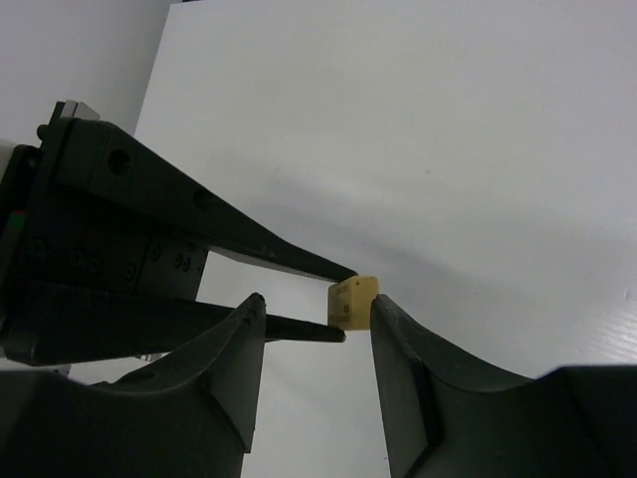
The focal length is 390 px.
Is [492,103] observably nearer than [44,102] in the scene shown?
Yes

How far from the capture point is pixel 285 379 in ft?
1.342

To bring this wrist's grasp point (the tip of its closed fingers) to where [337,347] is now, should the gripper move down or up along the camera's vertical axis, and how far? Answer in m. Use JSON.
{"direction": "down", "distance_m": 0.078}

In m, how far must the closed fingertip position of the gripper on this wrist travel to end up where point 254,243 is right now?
0.034

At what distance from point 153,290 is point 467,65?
315 mm

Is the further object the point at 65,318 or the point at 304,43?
the point at 304,43

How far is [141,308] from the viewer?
12.6cm

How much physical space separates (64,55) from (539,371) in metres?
0.775

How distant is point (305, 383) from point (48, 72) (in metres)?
0.626

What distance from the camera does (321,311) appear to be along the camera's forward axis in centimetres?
39.3

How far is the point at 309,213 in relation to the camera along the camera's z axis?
418 millimetres

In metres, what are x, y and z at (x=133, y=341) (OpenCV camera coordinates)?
(-0.061, 0.032, 0.125)

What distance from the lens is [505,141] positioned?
31.2 cm

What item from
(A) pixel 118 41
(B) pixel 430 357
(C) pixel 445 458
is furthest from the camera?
(A) pixel 118 41

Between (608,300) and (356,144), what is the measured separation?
0.812 feet

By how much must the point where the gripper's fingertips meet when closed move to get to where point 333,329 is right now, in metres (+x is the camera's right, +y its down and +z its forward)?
(0.007, 0.015, 0.025)

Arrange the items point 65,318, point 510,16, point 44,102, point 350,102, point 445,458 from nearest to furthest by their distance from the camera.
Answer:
point 445,458 → point 65,318 → point 510,16 → point 350,102 → point 44,102

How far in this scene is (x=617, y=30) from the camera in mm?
276

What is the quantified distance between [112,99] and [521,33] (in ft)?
2.182

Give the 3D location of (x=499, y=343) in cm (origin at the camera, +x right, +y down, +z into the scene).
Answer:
(13.4, 7.7, 29.6)

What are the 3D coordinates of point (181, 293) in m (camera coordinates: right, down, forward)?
(-0.065, 0.023, 0.178)

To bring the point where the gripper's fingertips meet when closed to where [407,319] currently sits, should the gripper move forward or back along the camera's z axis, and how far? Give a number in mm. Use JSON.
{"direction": "back", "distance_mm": 36}

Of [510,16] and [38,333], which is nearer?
[38,333]

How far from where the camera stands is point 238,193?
485mm

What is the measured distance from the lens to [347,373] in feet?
1.208

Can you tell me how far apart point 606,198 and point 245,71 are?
0.427 metres

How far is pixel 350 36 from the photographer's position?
1.358ft
